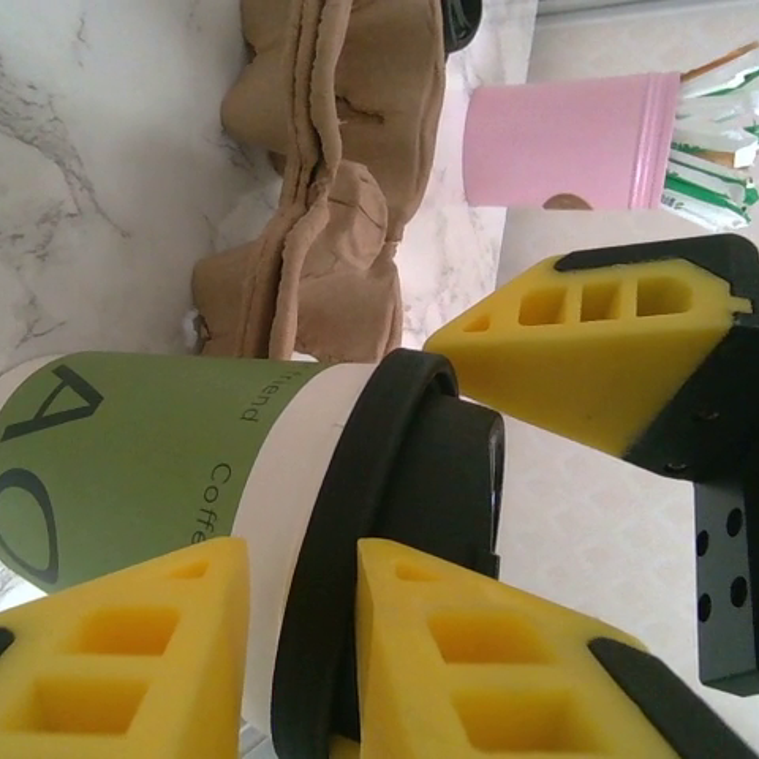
Question: my fingertips and the round black plastic lid at pixel (416, 476): how far apart? A rough figure will do.
Answer: About 24 mm.

Question: gripper has to go right for the takeout coffee at pixel (141, 459)? Yes or no?
Answer: no

Question: How far does the brown moulded cardboard carrier at pixel (321, 207) sit from the gripper fingertips? A rough figure will do.
Answer: 136 mm from the fingertips.

Question: Please estimate how far the takeout coffee at pixel (141, 459) lies ahead of the gripper tips along its pointing axis. A rough figure will do.
Answer: About 29 mm.

